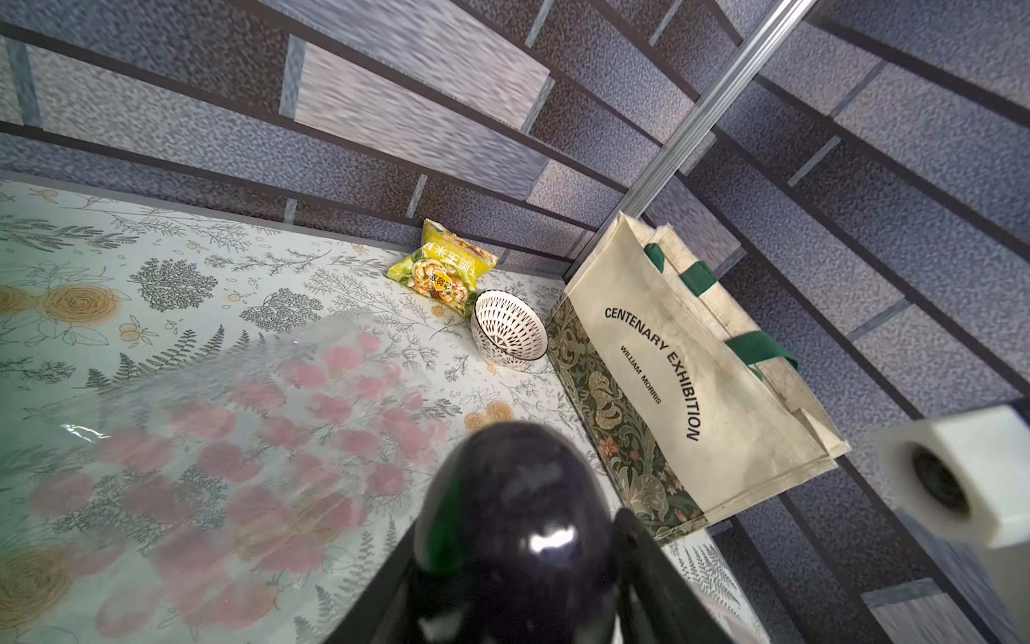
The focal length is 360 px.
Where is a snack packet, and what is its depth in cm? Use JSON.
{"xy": [441, 269], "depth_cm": 49.6}
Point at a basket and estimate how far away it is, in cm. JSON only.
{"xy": [509, 334], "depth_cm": 53.0}
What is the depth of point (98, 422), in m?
0.253
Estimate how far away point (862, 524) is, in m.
0.453
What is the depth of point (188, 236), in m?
0.373
